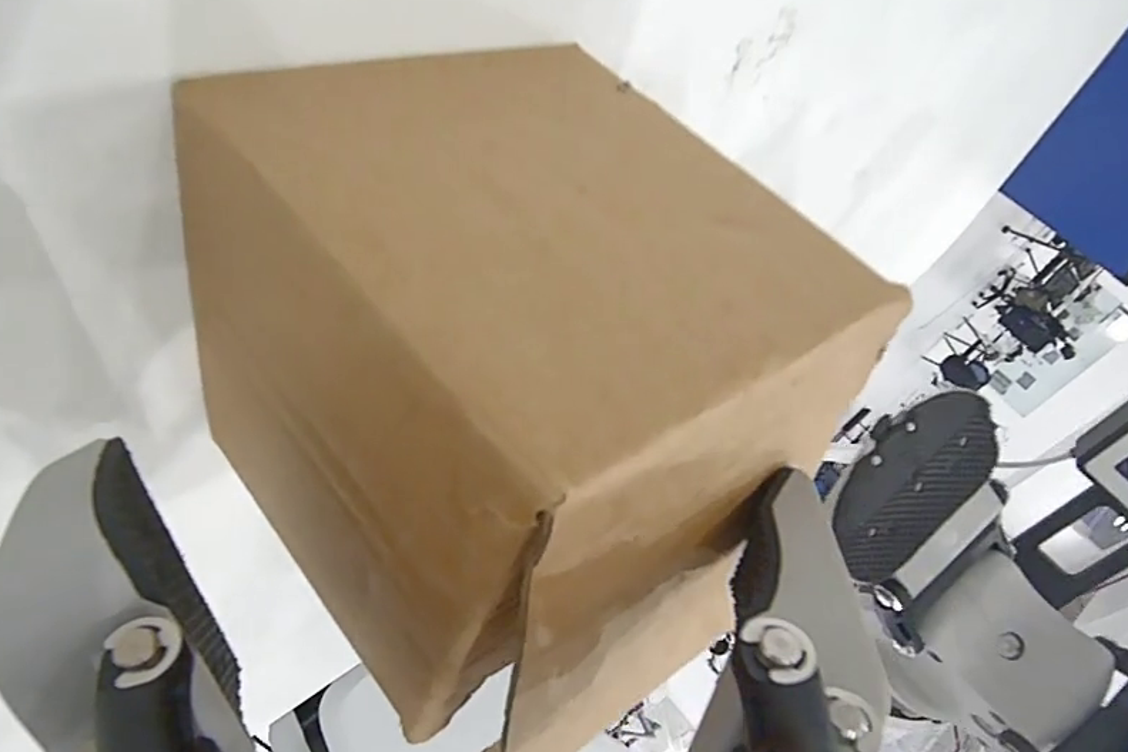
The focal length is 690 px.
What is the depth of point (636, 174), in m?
0.102
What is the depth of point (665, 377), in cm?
7.8
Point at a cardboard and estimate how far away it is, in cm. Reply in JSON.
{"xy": [511, 346], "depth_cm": 7.6}
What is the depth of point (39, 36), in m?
0.076
